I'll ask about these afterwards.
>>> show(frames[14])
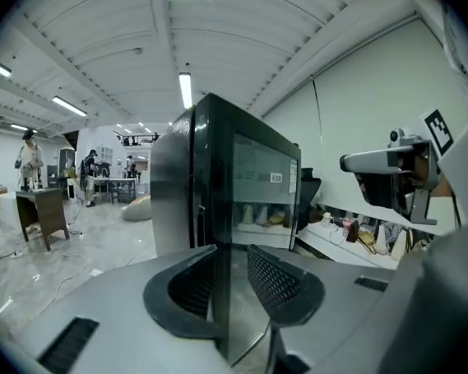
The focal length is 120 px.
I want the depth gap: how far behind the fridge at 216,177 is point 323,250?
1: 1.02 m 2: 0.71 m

1

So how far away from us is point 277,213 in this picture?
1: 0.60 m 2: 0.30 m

2

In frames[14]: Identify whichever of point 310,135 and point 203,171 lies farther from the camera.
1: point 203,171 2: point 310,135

2

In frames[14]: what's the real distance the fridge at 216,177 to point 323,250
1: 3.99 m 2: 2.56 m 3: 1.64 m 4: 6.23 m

3

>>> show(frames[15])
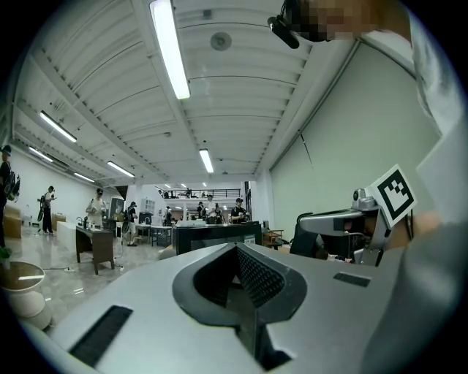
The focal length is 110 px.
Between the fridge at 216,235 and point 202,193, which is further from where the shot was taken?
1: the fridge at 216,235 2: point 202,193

2

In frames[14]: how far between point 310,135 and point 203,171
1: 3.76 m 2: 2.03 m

2

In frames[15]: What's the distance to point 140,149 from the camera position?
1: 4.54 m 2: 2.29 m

2

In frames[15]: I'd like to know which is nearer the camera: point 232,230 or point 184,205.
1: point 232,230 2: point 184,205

1

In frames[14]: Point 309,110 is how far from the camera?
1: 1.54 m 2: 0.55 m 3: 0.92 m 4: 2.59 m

1

